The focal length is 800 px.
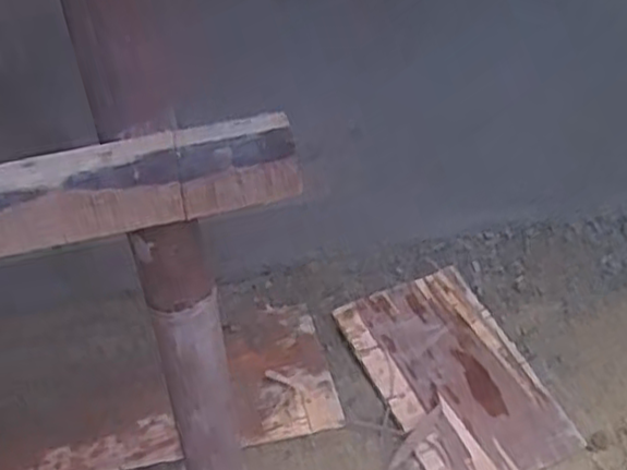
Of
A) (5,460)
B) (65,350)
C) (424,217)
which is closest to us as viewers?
(5,460)

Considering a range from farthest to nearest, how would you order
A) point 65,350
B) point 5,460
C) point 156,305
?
point 65,350, point 5,460, point 156,305

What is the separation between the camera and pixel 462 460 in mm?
1420

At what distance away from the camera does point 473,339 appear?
1591 millimetres

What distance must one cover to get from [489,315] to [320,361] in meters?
0.369

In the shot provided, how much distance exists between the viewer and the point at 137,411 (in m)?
1.528

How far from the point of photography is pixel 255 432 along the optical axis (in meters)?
1.432

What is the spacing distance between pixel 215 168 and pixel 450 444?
3.370 feet

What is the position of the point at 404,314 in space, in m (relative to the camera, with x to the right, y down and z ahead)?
(0.184, 0.162, 1.625)

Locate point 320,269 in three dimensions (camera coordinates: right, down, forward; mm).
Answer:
(14, 75, 1701)

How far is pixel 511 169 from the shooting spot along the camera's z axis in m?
1.748

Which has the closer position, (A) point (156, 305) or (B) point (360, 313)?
(A) point (156, 305)

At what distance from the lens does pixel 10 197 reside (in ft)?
1.731

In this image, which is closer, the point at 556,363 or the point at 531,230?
the point at 556,363

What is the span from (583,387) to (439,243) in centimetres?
41.2

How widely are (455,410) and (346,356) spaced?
0.235 metres

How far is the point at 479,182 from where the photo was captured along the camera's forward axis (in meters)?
1.728

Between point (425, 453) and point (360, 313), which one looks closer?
point (425, 453)

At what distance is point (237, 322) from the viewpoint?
1.573 meters

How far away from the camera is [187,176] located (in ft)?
1.822

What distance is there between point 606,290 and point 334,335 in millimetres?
591

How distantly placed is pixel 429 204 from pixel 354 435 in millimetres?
528

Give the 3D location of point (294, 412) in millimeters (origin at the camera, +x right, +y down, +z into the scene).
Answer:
(-34, 329, 1460)
